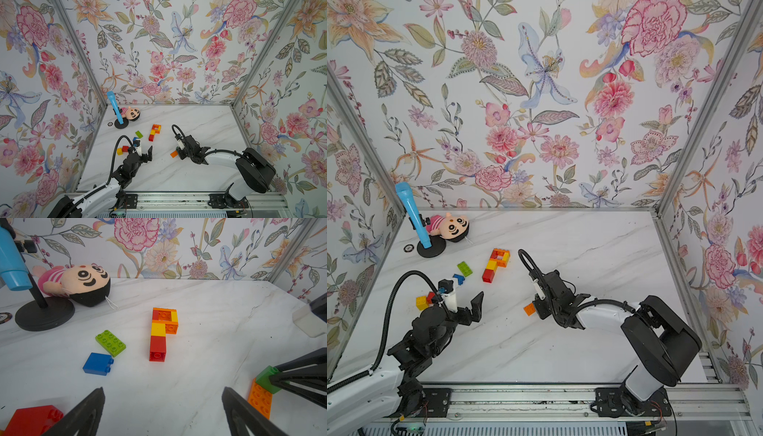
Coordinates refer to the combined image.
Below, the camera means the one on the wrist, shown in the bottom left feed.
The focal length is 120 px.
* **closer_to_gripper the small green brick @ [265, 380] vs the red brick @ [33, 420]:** The red brick
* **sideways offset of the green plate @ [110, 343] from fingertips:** Left by 111 millimetres
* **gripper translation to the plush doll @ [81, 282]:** Left by 192 millimetres, up by 41 millimetres and forward by 237 millimetres
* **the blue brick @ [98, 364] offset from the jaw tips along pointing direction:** 105 millimetres
